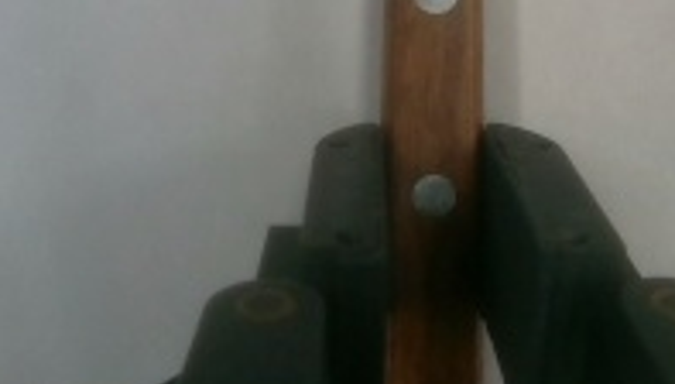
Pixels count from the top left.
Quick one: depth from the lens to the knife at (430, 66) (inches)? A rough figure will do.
Looks like 3 inches.

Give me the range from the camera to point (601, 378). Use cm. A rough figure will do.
Estimated at 7 centimetres.

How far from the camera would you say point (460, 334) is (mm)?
Looks like 91 millimetres.

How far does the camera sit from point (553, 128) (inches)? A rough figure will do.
4 inches.

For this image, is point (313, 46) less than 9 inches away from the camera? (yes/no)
Yes.

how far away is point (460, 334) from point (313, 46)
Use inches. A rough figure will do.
I get 2 inches.

